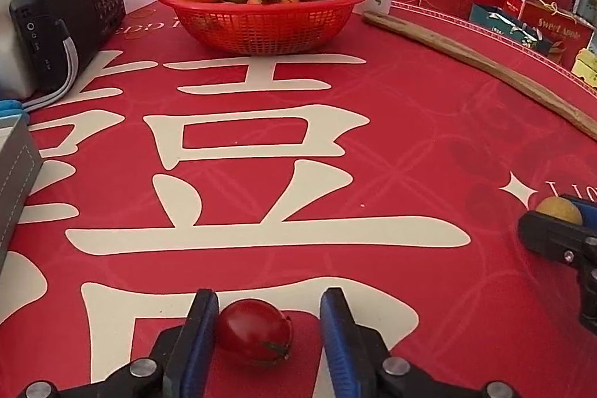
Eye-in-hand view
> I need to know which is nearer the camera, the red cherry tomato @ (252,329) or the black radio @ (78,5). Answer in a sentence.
Looking at the red cherry tomato @ (252,329) and the black radio @ (78,5), the camera sits closer to the red cherry tomato.
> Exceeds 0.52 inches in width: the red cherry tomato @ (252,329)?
Yes.
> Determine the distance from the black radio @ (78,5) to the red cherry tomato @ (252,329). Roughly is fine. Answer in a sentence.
The actual distance between the black radio @ (78,5) and the red cherry tomato @ (252,329) is close to 11 inches.
